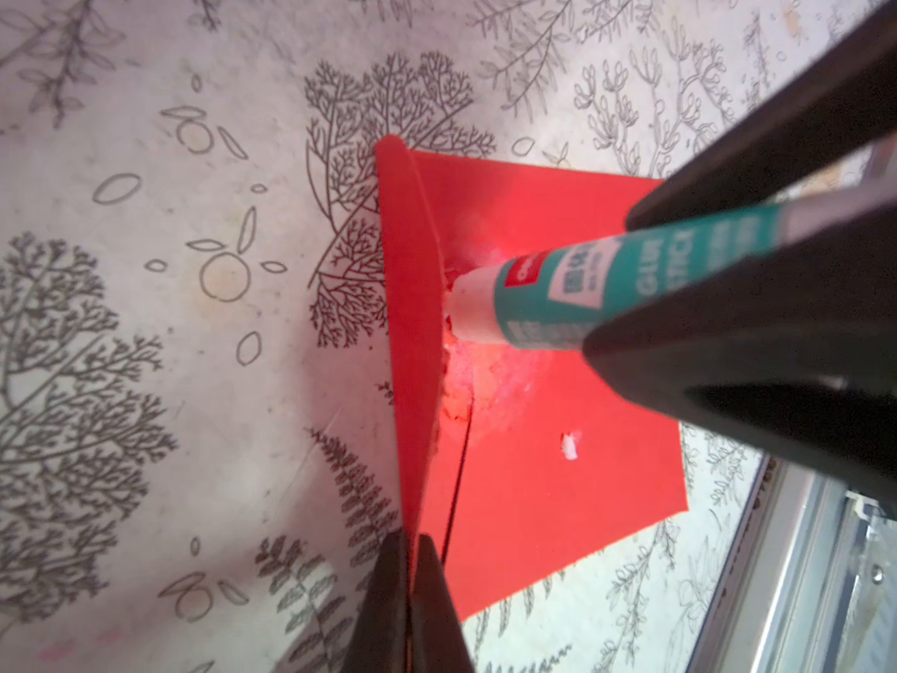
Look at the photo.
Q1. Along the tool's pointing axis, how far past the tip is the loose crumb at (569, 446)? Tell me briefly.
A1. 0.030m.

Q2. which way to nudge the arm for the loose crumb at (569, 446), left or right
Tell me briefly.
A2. Right!

